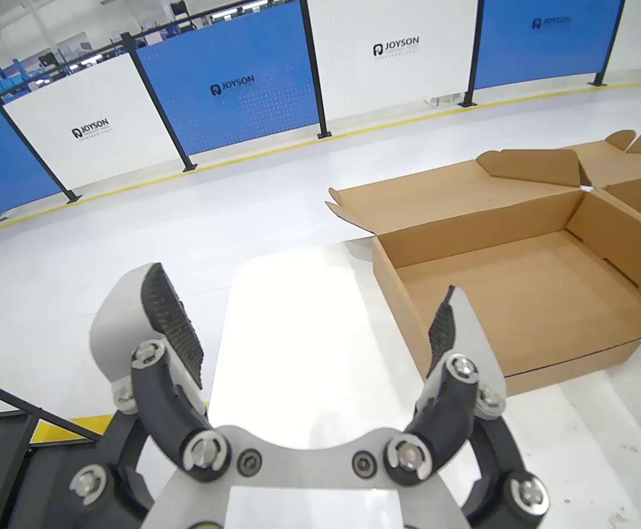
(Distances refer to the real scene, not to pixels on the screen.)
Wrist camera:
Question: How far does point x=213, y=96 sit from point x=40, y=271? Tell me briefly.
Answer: Around 194 cm.

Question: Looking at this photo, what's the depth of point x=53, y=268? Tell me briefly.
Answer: I'd estimate 174 cm.

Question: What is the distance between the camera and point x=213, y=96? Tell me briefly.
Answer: About 231 cm.

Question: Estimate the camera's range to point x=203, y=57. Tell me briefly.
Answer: It's about 211 cm away.

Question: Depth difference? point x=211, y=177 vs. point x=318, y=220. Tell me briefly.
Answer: About 64 cm.

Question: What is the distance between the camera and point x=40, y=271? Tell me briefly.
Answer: That's 173 cm.

